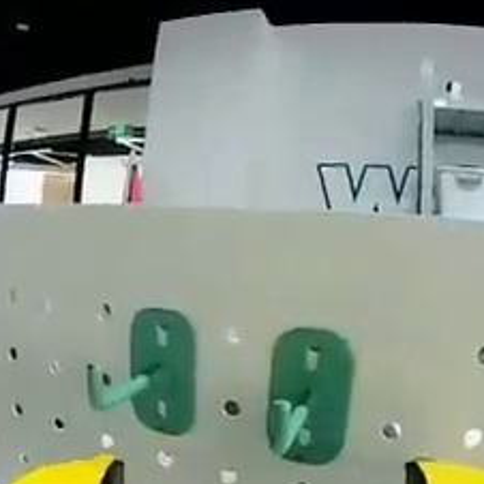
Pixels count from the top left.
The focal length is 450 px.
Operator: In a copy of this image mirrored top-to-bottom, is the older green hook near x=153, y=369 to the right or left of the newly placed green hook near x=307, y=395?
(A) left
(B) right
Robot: A
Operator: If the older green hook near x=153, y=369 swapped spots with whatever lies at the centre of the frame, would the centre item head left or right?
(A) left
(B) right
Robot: A
